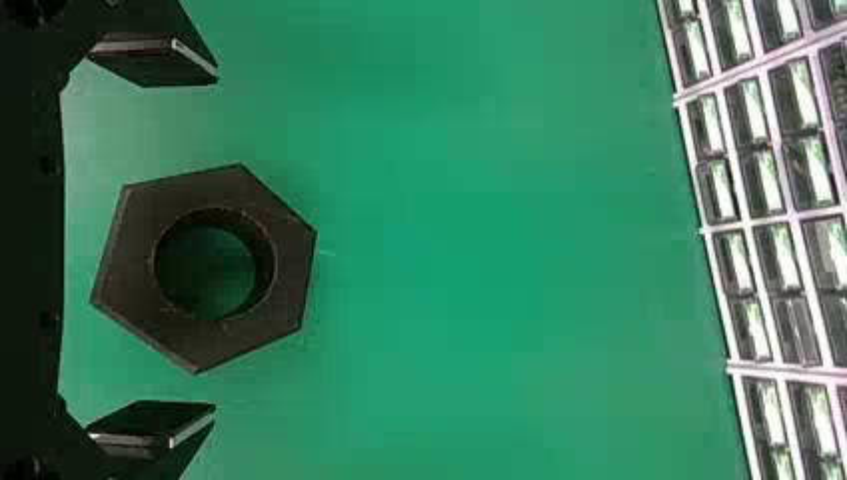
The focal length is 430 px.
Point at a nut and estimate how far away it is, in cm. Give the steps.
Position in the image: (288, 271)
Edges: (179, 364), (239, 165)
Size in the image = sqrt((239 - 179)^2 + (364 - 165)^2) = 208 px
Real size ≈ 9.3 cm
Depth = focal length * real size / size in the image = 430 * 9.3 / 208 = 19.2 cm
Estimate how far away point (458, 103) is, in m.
0.344
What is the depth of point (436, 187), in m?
0.321
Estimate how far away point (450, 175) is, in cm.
33.0
